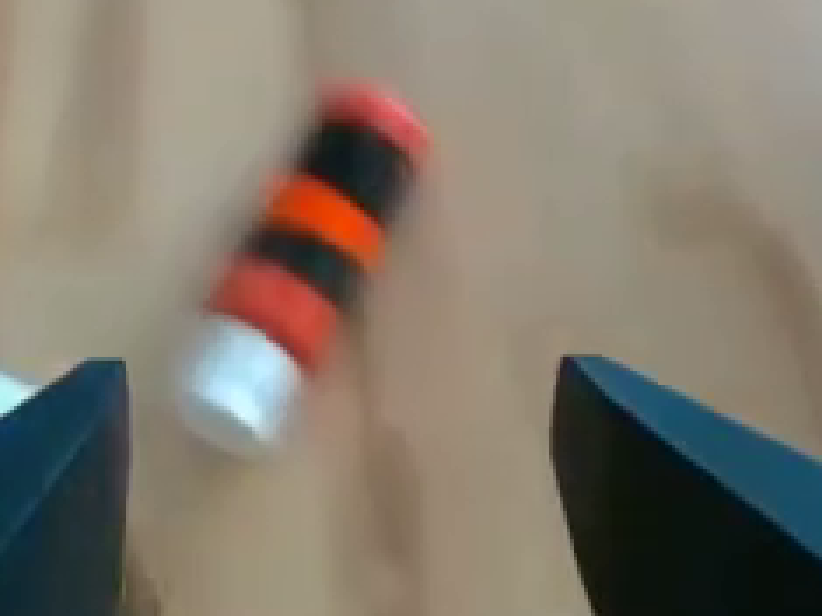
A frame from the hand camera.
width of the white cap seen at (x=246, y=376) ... 2.5 centimetres
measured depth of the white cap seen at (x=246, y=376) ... 26.6 centimetres
